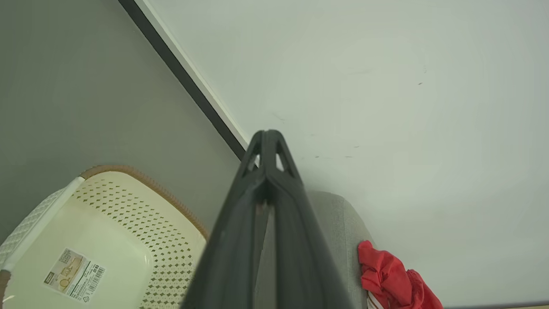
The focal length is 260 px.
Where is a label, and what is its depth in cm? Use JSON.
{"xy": [76, 273], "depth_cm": 41.4}
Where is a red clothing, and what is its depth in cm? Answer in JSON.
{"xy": [396, 285], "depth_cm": 55.0}
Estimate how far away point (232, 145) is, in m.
0.834
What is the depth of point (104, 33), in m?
0.570
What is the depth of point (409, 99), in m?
0.660
